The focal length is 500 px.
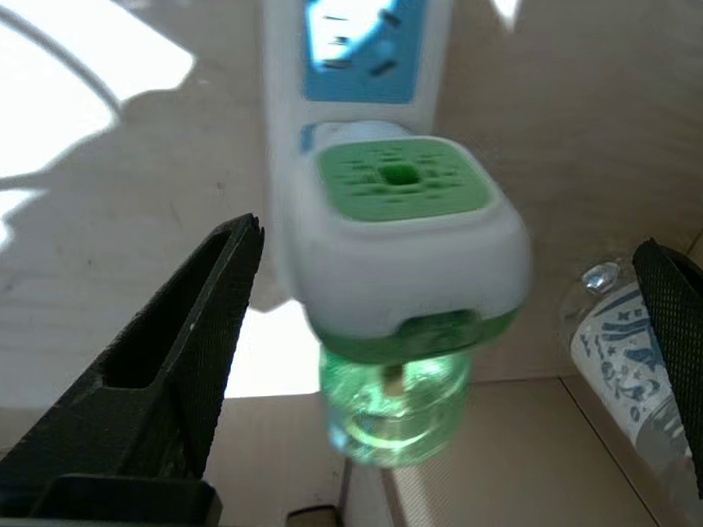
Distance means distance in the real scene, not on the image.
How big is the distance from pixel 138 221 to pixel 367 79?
102 millimetres

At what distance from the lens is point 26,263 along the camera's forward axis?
7.99 inches

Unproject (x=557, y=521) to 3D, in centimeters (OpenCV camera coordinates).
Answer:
(10.5, 13.3, 24.6)

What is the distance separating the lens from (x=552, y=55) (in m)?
0.189

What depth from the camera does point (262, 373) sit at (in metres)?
0.268

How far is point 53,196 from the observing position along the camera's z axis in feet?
0.622

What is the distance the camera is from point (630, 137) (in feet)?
0.716

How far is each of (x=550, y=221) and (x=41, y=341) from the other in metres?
0.233

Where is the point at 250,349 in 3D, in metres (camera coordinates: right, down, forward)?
(-0.049, 0.043, 0.255)

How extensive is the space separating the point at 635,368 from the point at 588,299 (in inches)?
1.89

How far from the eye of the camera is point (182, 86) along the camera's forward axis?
0.175 m

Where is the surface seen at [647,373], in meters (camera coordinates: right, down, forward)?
(0.130, 0.049, 0.208)

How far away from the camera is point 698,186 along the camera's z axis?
9.56 inches

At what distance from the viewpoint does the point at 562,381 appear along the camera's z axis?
0.312m

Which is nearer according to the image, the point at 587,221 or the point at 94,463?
the point at 94,463

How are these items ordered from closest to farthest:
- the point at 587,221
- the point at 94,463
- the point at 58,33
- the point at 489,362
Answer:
the point at 94,463 < the point at 58,33 < the point at 587,221 < the point at 489,362

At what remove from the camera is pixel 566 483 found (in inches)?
10.36

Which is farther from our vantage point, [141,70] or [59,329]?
[59,329]

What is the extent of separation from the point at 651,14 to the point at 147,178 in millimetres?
203

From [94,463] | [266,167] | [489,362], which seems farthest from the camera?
[489,362]

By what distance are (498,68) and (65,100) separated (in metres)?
0.150

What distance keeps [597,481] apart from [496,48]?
232 millimetres
